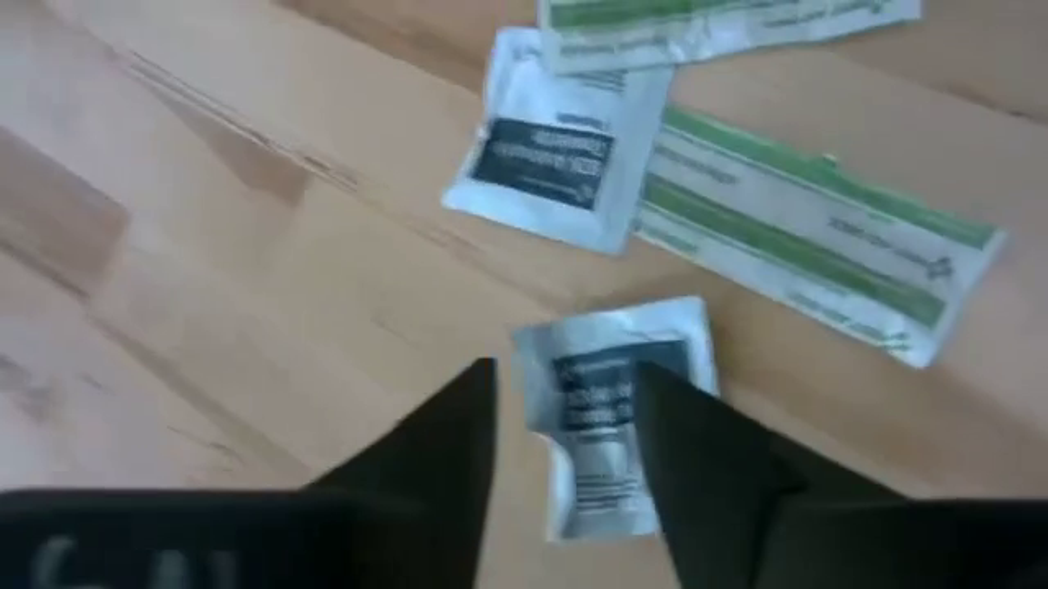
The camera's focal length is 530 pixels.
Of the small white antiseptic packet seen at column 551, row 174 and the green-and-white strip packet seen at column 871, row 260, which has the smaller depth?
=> green-and-white strip packet
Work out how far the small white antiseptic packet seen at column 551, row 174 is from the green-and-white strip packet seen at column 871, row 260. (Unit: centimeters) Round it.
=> 8
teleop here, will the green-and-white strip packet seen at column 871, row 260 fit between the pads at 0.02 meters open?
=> No
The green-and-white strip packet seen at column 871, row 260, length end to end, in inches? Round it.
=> 3
